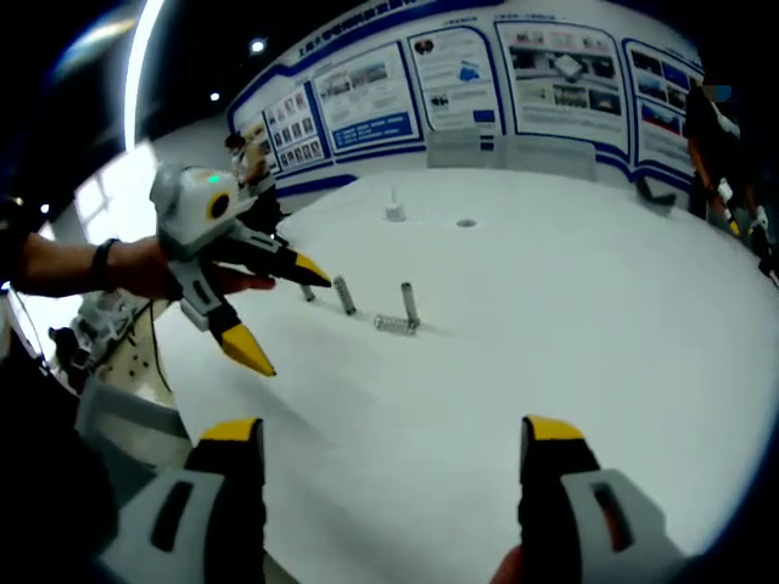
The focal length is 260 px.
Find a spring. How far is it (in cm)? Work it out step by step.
Position in the image: (396, 325)
Opposite edges: (374, 321), (416, 329)
Apparent span = √((416 - 374)² + (329 - 321)²) = 43 px
True span ≈ 5.5 cm
Depth = focal length · true span / apparent span = 260 · 5.5 / 43 = 33.3 cm
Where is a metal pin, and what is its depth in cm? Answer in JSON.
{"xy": [407, 288], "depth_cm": 27.3}
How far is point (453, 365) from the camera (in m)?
0.249
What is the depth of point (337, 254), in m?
0.505
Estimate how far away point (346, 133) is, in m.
2.287
